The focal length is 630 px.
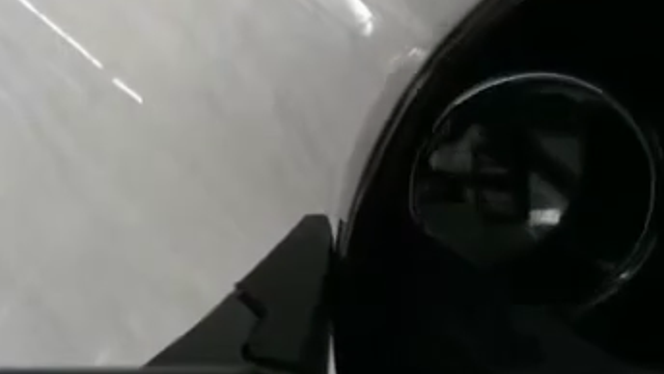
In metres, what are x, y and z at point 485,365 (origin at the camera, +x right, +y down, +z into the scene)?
(0.015, 0.017, 0.063)

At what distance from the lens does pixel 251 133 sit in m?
0.187

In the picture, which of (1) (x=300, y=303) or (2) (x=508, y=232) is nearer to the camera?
(1) (x=300, y=303)

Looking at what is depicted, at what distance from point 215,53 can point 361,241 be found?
11.3 cm

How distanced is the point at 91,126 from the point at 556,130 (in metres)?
0.132

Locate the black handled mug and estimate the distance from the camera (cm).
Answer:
(641, 205), 15.0 cm

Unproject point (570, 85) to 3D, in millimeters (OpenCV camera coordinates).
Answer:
(57, -24, 150)

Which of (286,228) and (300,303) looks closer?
(300,303)

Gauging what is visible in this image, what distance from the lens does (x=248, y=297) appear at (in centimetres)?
7.4

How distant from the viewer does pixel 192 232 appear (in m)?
0.192

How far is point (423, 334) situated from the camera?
81 mm

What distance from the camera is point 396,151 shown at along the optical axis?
86 millimetres

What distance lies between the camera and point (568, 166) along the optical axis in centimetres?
15.4

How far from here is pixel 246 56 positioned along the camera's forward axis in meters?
0.183

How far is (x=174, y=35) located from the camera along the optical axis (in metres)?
0.182

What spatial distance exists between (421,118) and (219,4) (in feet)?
0.375

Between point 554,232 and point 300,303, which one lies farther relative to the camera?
point 554,232
